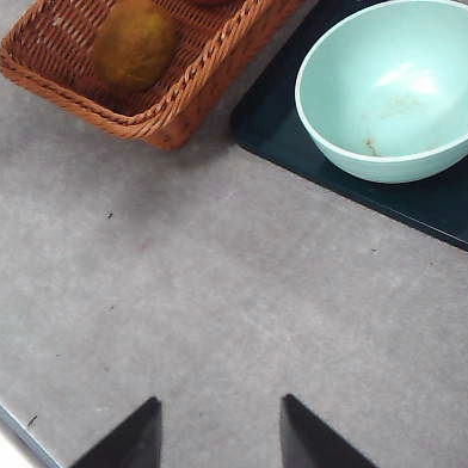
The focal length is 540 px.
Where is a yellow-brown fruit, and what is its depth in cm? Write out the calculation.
Pixel: (134, 41)
Opposite edges: (100, 27), (170, 62)
Size in the image = sqrt((170 - 100)^2 + (62 - 27)^2) = 78 px
True size ≈ 5.7 cm
Depth = focal length * true size / size in the image = 540 * 5.7 / 78 = 39.5 cm
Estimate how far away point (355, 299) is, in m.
0.328
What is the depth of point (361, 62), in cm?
36.3
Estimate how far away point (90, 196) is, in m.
0.428
